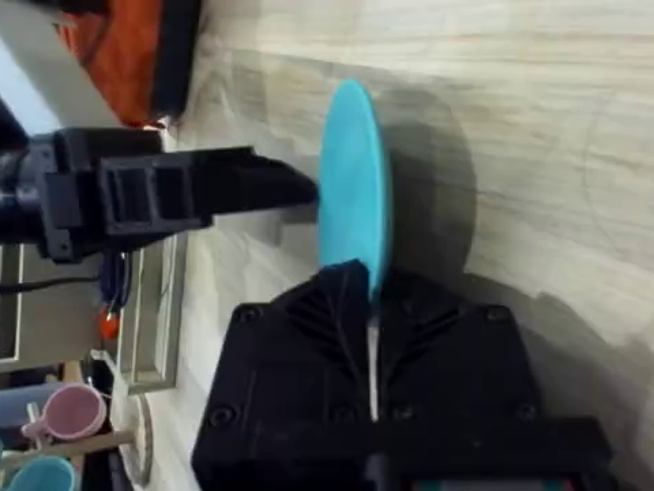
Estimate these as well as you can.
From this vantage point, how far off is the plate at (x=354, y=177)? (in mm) About 200 mm from the camera.
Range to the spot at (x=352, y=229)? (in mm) Estimated at 201 mm.
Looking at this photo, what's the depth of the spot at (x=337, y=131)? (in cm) 21.7 cm, roughly.
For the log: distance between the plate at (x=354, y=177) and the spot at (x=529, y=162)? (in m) Roughly 0.067 m.
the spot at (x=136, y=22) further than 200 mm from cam yep
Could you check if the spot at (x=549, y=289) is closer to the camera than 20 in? yep
